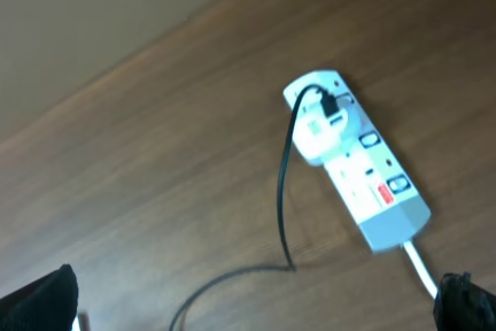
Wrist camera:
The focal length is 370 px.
Q: Quick one: depth of the socket at (370, 171) (m)? Leave out the unit.
A: 0.371
Q: How far left/right must the TCP travel to sit in line with the socket at (370, 171) (m)? Leave out the unit. Positive means left.
A: -0.111
